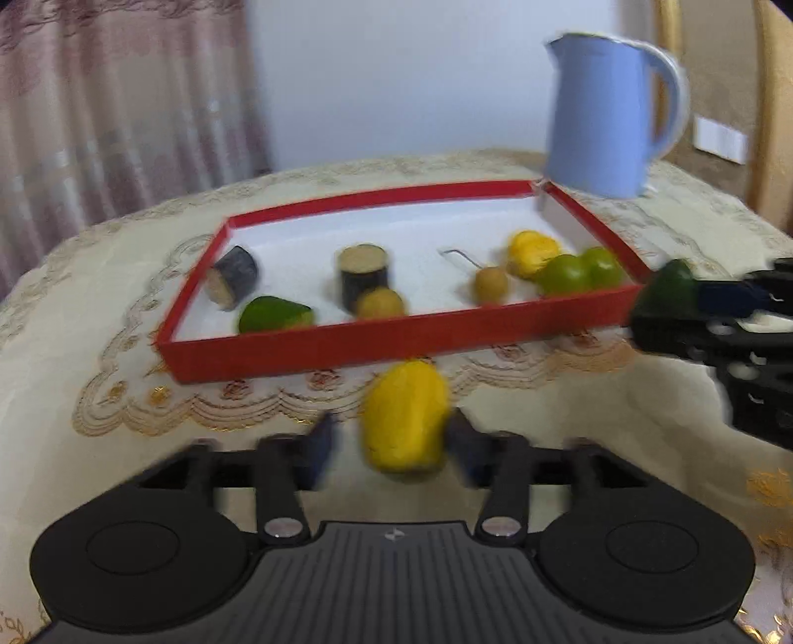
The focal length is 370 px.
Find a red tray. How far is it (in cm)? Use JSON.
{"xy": [351, 343], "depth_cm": 19.2}
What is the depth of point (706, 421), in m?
0.149
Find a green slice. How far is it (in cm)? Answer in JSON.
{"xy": [268, 311], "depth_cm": 19.5}
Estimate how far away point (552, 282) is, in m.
0.218
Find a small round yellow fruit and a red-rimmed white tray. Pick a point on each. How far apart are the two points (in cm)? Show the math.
Small round yellow fruit: pixel (491, 283), depth ≈ 22.5 cm
Red-rimmed white tray: pixel (293, 240), depth ≈ 33.6 cm
Offset in the image plane ≈ 16.5 cm
Depth offset = 33.6 − 22.5 = 11.1 cm
Total distance = √(offset in the image plane² + depth offset²) = √(16.5² + 11.1²) = 19.9 cm
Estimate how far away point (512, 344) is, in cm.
21.0
